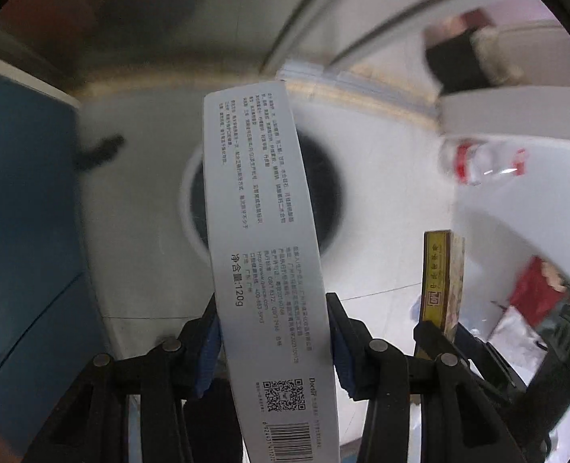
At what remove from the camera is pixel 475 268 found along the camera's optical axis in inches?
29.58

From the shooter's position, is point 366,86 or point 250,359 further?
point 366,86

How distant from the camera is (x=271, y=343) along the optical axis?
0.094 meters

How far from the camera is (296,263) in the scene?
100mm

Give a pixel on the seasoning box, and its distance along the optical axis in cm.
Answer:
(442,278), 17.3 cm

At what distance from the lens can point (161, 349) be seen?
73mm

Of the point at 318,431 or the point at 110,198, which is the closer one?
the point at 318,431

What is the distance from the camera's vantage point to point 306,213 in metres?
0.103

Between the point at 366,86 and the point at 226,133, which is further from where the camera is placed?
the point at 366,86

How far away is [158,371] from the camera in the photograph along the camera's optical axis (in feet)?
0.206

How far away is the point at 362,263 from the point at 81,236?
75.4 centimetres

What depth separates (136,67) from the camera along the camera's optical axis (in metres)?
0.413

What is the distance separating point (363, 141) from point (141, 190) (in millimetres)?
600

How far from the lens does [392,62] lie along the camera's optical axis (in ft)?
2.039

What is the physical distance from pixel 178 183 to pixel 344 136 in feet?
1.465

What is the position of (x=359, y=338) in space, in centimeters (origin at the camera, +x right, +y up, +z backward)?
(2.8, -4.0, -8.4)

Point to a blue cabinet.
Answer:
(11, 222)

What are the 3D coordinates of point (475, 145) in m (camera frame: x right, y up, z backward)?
(0.646, 0.290, -0.616)

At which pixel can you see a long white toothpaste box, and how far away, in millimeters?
(264, 250), 100 millimeters

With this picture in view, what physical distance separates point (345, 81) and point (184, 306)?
2.486 ft
